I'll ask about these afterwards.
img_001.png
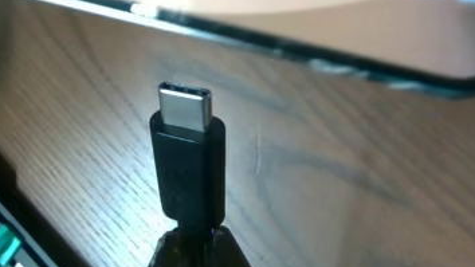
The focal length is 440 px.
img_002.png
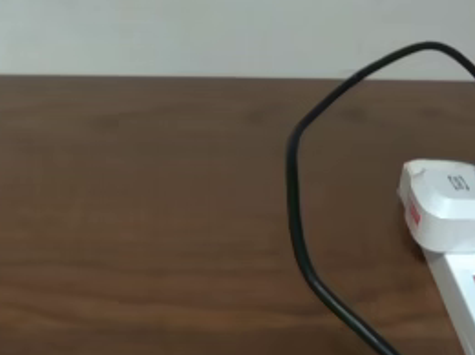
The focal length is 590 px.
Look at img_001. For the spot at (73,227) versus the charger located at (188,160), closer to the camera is the charger located at (188,160).
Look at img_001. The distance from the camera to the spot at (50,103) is 33.8 centimeters.
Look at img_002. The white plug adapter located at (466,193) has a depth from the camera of 33.6 centimeters.
